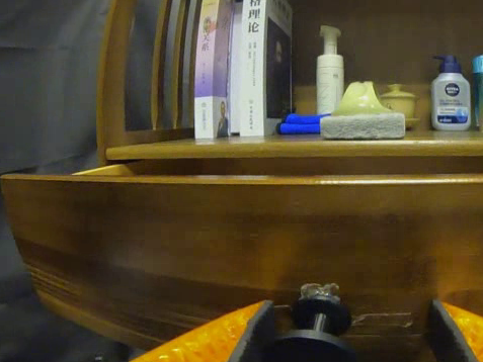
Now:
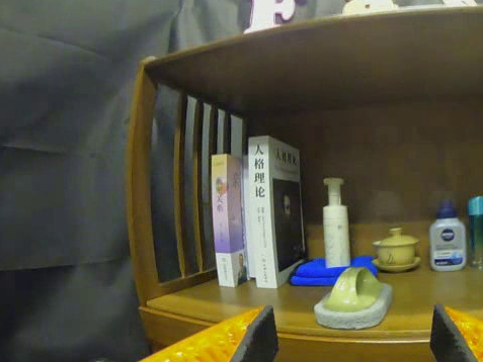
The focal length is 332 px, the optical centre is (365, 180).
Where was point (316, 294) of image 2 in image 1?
[310, 136]
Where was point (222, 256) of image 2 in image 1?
[202, 101]
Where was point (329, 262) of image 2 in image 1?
[322, 111]
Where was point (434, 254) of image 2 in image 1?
[437, 110]
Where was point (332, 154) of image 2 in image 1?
[327, 18]
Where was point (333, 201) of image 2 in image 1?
[329, 50]
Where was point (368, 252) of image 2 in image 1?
hidden
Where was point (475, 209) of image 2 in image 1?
[480, 67]
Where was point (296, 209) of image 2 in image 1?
[286, 61]
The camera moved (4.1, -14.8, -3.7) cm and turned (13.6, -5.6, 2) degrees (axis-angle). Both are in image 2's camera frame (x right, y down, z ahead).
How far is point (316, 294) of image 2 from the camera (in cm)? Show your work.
Match in image 1: (310, 136)
Lens distortion: too large to triangulate
Depth ≈ 43.7 cm
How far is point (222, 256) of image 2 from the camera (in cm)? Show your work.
Match in image 1: (202, 101)
Lens distortion: too large to triangulate
Depth ≈ 46.5 cm
